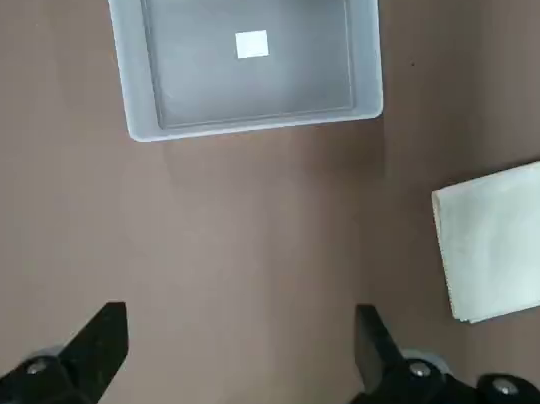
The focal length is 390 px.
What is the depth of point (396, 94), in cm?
58.4
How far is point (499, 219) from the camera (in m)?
0.600
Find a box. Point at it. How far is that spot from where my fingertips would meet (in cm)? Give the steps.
Where the fingertips would meet: at (244, 310), depth ≈ 15.6 cm
Box: at (248, 43), depth ≈ 57.3 cm
Forward = object depth - fingertip depth = 57.3 - 15.6 = 41.7 cm
Right of the fingertips ≈ -1.6 cm
Down from the fingertips ≈ -25.8 cm
Total distance = √(forward² + right² + down²) = √(41.7² + (-1.6)² + (-25.8)²) = 49.1 cm
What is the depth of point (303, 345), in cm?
64.7
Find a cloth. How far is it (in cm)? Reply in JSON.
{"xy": [514, 240], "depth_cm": 60.6}
